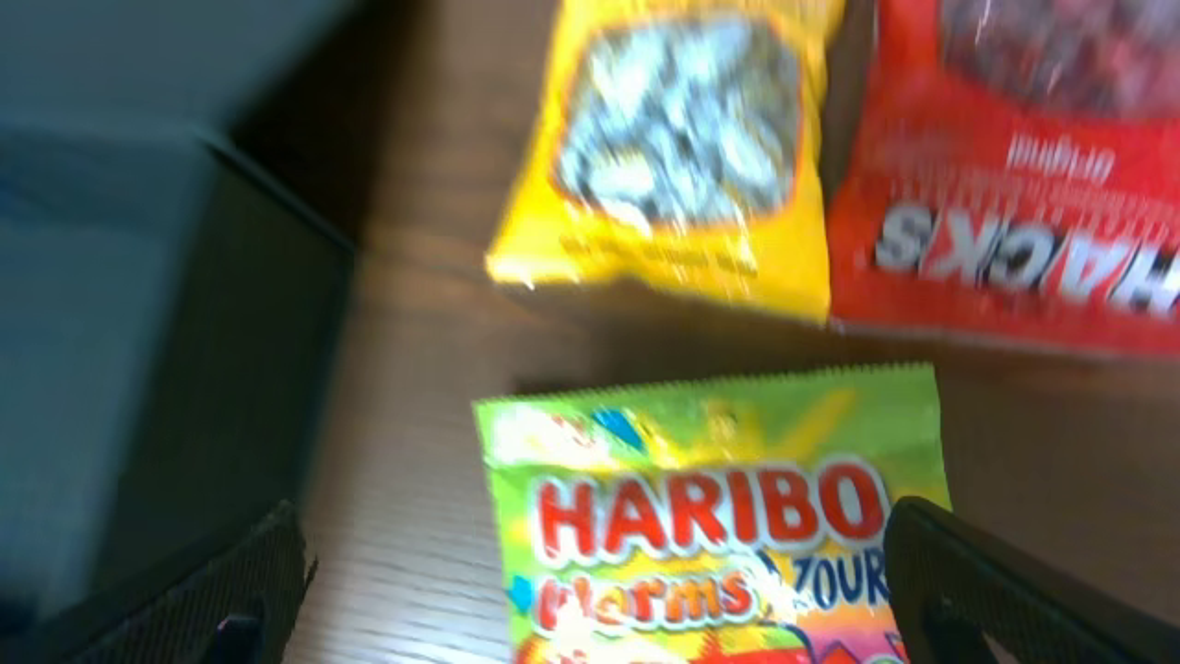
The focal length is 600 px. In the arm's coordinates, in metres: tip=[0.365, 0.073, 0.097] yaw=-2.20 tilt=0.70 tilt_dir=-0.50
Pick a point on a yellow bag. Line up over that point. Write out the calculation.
Yellow bag: pixel (670, 196)
Spot straight below the gripper: (617, 522)
Offset right in the picture ~ 0.019 m
Offset up in the picture ~ 0.100 m
Picture right, in the arm's axes = (cos(yaw), sin(yaw)) = (cos(-2.20), sin(-2.20)) = (-0.589, -0.808)
Picture up, in the arm's axes = (-sin(yaw), cos(yaw)) = (0.808, -0.589)
Move = offset right * picture right + offset up * picture up = 0.019 * (-0.589, -0.808) + 0.100 * (0.808, -0.589) = (0.070, -0.074) m
New position = tip + move = (0.365, 0.073) + (0.070, -0.074) = (0.435, -0.001) m
Distance to move = sqrt(0.070**2 + (-0.074)**2) = 0.102 m
Lined up before moving (within 0.02 m)? 0.102 >= 0.02, so no
